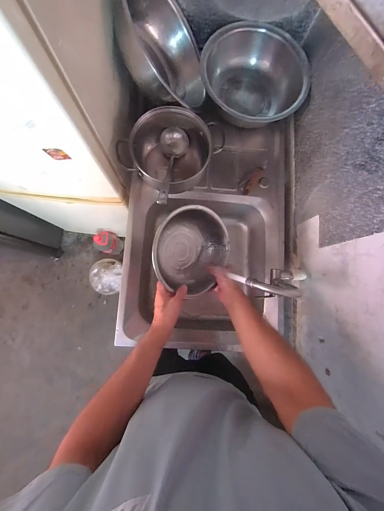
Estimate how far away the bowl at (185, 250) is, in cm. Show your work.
Endpoints: (190, 205), (190, 296)
Physical size ≈ 25.2 cm
Size in pixels = 296 - 205 = 91 px
Focal length ≈ 210 px
Distance from the camera = focal length * physical size / size in pixels = 210 * 25.2 / 91 = 58.2 cm
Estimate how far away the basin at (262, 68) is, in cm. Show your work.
Endpoints: (200, 73), (310, 73)
Physical size ≈ 35.4 cm
Size in pixels = 310 - 200 = 110 px
Distance from the camera = focal length * physical size / size in pixels = 210 * 35.4 / 110 = 67.6 cm
